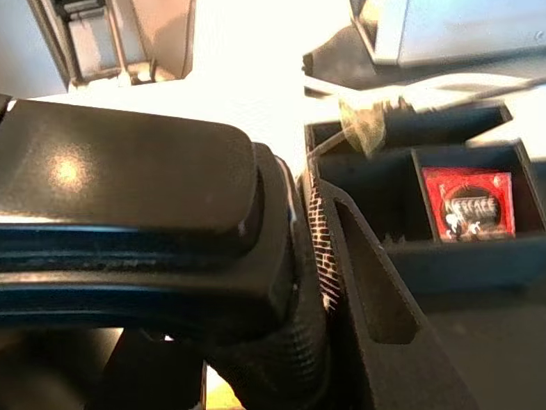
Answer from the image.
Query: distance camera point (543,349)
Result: 33.0 centimetres
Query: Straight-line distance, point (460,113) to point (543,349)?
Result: 18.1 centimetres
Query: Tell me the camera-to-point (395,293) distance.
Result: 8.4 centimetres
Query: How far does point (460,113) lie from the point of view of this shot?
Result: 36.5 centimetres
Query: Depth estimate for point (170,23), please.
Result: 159.5 centimetres
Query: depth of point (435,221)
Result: 33.7 centimetres
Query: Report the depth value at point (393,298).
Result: 8.3 centimetres
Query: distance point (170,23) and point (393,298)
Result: 169.7 centimetres
